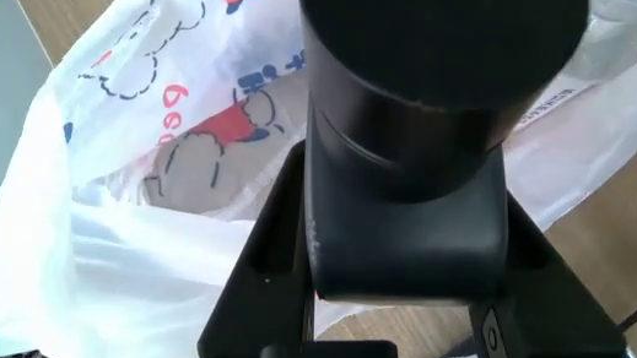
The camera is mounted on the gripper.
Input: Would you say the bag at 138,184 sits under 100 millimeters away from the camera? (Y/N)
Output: N
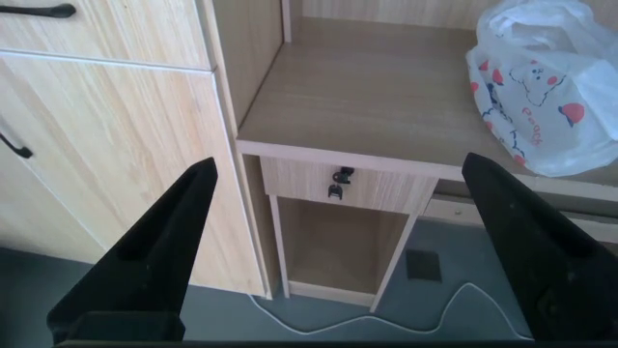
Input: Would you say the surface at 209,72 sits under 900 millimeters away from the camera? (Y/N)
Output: Y
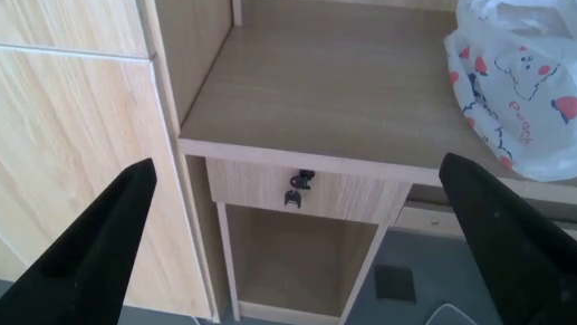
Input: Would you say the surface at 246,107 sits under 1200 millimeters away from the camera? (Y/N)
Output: Y
